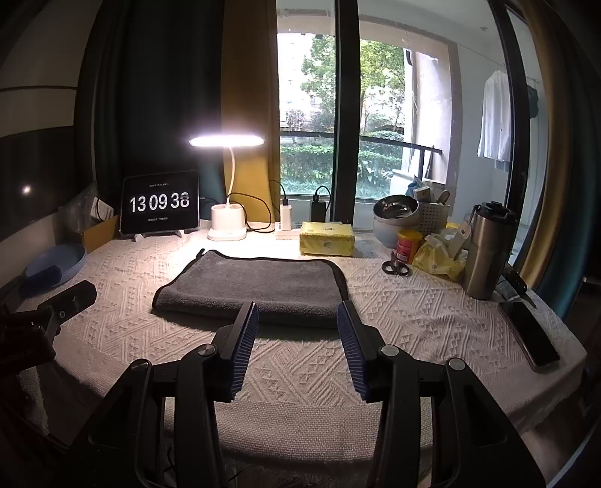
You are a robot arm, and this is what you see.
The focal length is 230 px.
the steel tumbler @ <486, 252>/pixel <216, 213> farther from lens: pixel <216, 213>
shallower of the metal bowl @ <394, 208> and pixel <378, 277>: pixel <378, 277>
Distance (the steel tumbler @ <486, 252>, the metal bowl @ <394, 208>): 28.7 centimetres
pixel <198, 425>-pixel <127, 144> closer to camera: pixel <198, 425>
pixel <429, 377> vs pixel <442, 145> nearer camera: pixel <429, 377>
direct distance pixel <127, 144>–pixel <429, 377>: 85.9 centimetres
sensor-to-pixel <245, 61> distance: 43.2 centimetres
